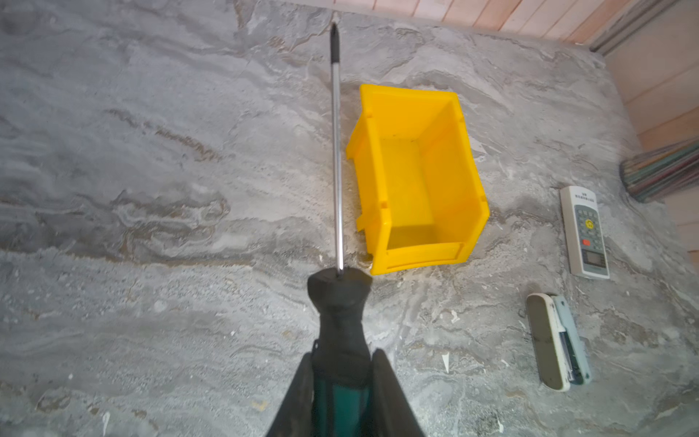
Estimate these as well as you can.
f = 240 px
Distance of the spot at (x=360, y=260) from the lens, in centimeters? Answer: about 28.9 cm
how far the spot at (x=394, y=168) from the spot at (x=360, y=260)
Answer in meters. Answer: about 0.127 m
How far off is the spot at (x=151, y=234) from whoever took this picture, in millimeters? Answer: about 243 mm
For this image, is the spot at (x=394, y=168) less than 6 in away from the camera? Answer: no
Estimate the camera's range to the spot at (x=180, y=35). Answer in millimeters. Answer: about 302 mm
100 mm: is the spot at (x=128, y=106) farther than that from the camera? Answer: yes
